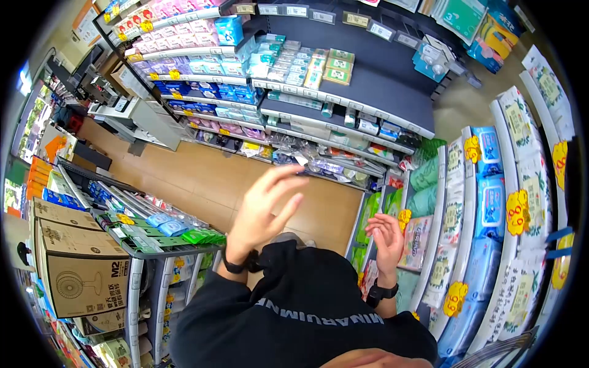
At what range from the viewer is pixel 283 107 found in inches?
38.24

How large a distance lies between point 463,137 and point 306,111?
0.759 meters

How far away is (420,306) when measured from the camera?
0.434m

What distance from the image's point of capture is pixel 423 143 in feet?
3.339

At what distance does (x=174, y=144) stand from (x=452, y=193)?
242.9 cm

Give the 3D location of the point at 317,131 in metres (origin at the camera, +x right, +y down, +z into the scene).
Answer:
(0.156, -0.305, 1.077)

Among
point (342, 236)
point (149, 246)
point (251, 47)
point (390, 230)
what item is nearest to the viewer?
point (390, 230)

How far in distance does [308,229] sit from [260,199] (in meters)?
1.389

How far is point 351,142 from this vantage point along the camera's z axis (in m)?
1.060

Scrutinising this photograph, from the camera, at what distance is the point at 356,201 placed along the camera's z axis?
1.623 m

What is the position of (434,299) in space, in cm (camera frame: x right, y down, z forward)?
(46.0, 37.1, 38.7)

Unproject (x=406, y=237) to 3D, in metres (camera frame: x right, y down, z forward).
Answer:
(0.547, 0.256, 0.750)

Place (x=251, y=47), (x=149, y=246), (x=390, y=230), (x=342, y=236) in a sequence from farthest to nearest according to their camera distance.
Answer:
(x=342, y=236) → (x=251, y=47) → (x=149, y=246) → (x=390, y=230)

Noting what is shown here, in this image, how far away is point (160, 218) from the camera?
0.762 metres

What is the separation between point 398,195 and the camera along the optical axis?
1043 millimetres

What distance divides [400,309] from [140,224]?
1.130 meters

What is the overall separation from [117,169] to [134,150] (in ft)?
1.539

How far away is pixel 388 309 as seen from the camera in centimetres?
36.6

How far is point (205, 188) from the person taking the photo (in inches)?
78.66

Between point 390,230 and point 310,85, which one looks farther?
point 310,85

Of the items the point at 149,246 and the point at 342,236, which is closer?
the point at 149,246

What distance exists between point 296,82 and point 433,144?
38.33 inches

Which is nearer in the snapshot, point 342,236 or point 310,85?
point 310,85
